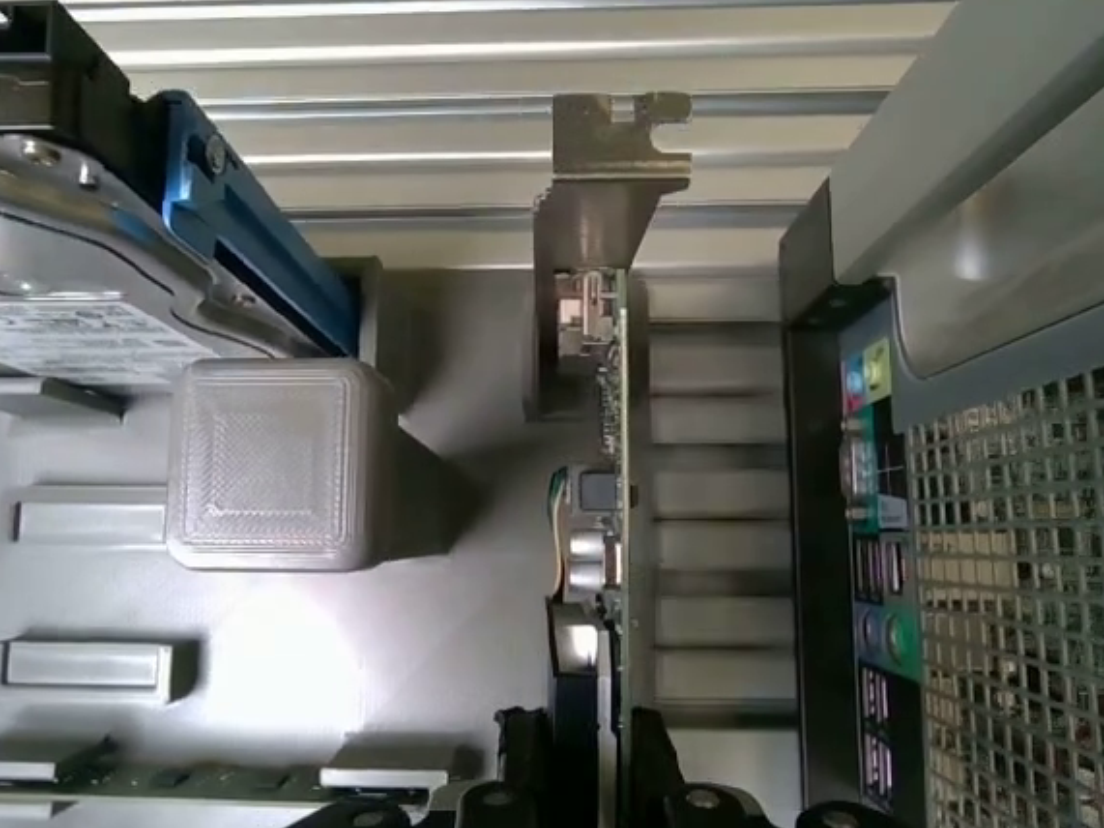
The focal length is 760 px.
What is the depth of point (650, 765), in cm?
12.2
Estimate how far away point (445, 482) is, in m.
0.238
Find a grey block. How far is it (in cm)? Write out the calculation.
Position in the image: (281, 459)
Opposite edges: (169, 465), (397, 465)
Span in pixels = 397 − 169 = 228 px
True span ≈ 3.0 cm
Distance from the camera = focal length × true span ÷ span in pixels = 760 × 3.0 ÷ 228 = 10.0 cm
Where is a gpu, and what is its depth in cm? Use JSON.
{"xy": [598, 498], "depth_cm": 14.4}
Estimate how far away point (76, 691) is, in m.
0.226
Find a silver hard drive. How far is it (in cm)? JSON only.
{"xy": [37, 246], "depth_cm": 11.8}
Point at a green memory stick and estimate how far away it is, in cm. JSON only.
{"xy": [155, 772], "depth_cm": 22.2}
